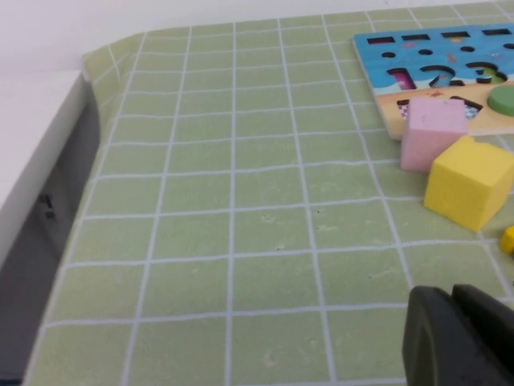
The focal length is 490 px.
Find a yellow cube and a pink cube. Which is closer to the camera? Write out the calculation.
Yellow cube: at (467, 181), depth ≈ 27.2 cm
Pink cube: at (433, 133), depth ≈ 30.9 cm
Compare the depths: 27.2 < 30.9
Closer: yellow cube
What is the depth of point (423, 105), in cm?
32.8
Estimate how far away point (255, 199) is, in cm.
32.1
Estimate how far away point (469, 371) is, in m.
0.076
